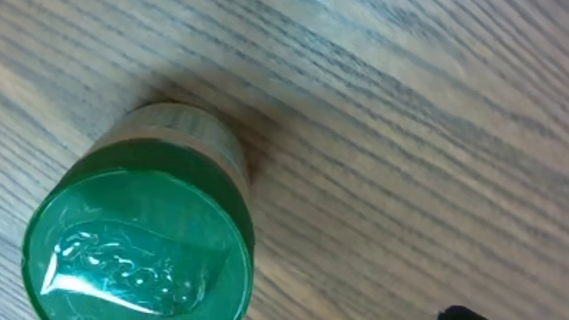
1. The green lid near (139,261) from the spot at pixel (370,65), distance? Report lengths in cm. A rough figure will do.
12cm
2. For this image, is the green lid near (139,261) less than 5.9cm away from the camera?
nope
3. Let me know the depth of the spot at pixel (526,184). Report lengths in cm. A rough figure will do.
22cm
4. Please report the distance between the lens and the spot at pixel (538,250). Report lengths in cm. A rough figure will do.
23cm
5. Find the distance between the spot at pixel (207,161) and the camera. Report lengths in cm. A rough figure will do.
14cm
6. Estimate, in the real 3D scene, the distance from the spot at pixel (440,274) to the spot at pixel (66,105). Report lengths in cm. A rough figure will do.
19cm
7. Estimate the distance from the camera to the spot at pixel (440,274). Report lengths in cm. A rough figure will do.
23cm
